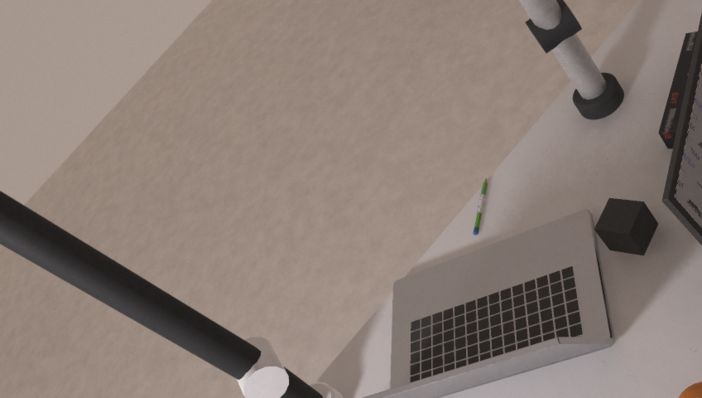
- Need the farther of the block near x=627, y=226 and the pencil near x=480, y=208 from the camera.
= pencil
- How far off is the laptop near x=500, y=311 from whoever took this picture? Answer in inches.
= 47.5
- How far is the pencil near x=480, y=208 from pixel x=616, y=240? Answer in inches.
= 10.7
- Between the block near x=627, y=226 and the laptop near x=500, y=311, what's the distance? Answer in inches.
= 8.4
- How far do you reckon pixel x=135, y=314 is from pixel x=541, y=35? Answer in inches.
= 26.9
- Please report the distance between the lens and pixel x=459, y=322. Answer in inches.
= 48.7
- Report the depth value at pixel x=207, y=325. Answer in inches.
= 44.6
- What's the camera depth reading for pixel x=616, y=240? Answer in inches.
= 44.7
